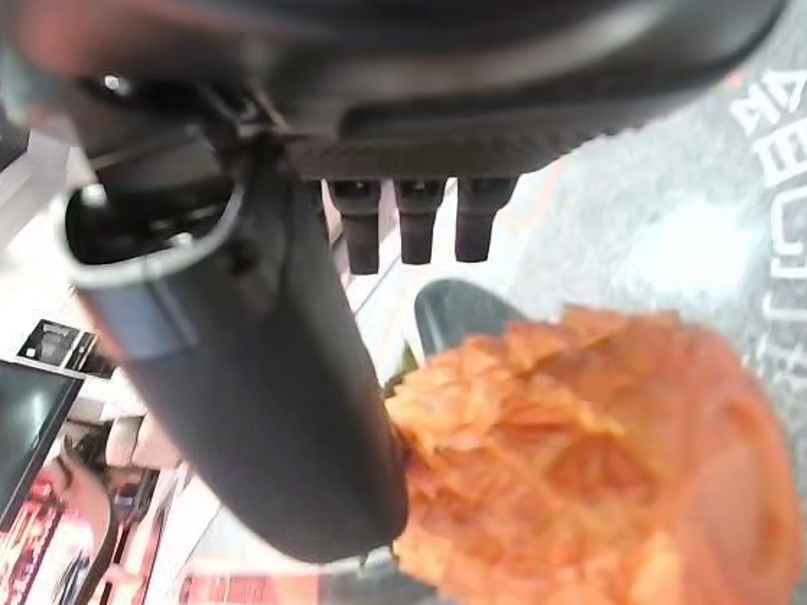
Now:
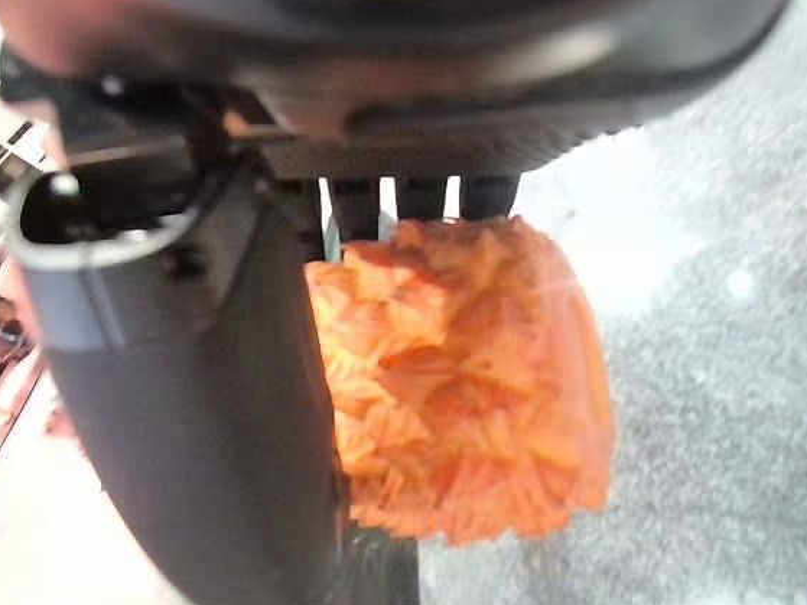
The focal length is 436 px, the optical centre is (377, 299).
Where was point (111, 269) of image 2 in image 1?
moved
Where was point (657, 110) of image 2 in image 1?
on the gripper
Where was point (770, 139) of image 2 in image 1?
out of view
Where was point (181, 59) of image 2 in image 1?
on the gripper
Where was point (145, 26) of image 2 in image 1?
on the gripper
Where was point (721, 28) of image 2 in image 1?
on the gripper
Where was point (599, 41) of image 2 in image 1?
on the gripper
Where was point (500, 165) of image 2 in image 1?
on the gripper
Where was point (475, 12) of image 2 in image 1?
on the gripper
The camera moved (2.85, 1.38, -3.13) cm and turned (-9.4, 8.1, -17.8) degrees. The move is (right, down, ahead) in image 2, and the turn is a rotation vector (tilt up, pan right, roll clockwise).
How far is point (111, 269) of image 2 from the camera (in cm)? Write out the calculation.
Match in image 1: it moved, so can't triangulate
Depth by eye ≈ 4.3 cm
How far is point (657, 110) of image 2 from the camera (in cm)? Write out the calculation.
Match in image 1: it moves with the camera, so can't triangulate
Depth by eye ≈ 5.5 cm
